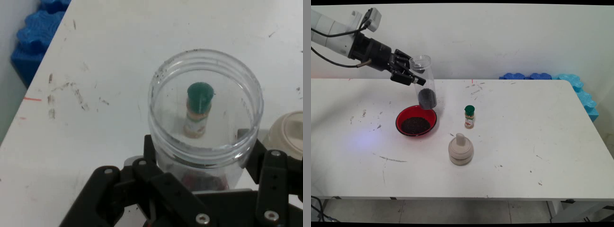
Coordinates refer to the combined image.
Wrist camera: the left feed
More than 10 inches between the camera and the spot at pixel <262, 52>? yes
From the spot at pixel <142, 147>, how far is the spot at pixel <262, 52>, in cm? 30.9
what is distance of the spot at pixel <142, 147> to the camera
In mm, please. 453
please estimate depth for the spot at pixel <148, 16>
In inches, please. 24.7
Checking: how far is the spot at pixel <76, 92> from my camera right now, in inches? 20.2
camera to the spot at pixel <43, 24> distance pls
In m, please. 0.676
